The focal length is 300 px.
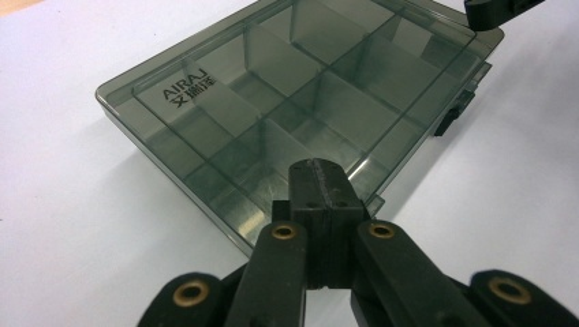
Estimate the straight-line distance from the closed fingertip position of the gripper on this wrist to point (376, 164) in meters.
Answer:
0.039

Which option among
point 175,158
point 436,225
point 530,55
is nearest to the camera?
point 175,158

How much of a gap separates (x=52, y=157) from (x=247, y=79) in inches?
5.14

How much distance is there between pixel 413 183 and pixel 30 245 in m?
0.211

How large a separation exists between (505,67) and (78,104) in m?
0.327

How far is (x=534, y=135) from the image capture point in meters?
0.209

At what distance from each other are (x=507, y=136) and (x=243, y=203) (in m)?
0.195

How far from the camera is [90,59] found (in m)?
0.219

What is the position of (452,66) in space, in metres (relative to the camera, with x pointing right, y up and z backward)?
(0.097, 0.058, -0.175)

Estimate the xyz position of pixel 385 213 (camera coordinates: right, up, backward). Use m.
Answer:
(0.055, -0.029, -0.171)

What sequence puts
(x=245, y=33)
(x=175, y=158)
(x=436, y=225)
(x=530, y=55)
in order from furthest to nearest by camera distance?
(x=530, y=55) > (x=245, y=33) > (x=436, y=225) > (x=175, y=158)

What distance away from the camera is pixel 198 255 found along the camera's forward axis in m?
0.152

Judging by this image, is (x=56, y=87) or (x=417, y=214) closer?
(x=417, y=214)

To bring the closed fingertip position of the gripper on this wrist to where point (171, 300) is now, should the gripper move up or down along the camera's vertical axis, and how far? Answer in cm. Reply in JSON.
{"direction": "down", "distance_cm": 1.8}

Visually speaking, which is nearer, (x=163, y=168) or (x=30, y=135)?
(x=163, y=168)

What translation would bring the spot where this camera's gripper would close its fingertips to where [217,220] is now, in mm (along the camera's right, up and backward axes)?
(-39, -16, -8)

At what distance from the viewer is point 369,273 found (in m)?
0.065

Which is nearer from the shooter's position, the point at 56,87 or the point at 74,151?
the point at 74,151

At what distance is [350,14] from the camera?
0.206 metres

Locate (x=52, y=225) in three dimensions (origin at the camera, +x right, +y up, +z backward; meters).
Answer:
(-0.124, -0.033, -0.154)

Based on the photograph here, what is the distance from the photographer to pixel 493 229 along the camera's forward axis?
0.558 feet

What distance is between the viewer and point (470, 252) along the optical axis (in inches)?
6.38

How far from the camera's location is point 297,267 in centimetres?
6.0

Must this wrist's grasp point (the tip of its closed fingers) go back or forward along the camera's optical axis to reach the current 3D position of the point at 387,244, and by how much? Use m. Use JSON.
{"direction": "back", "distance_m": 0.046}

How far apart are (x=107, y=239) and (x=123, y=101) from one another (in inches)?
2.82

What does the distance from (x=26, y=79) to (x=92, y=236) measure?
0.135 metres

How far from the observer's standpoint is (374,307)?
0.068 m
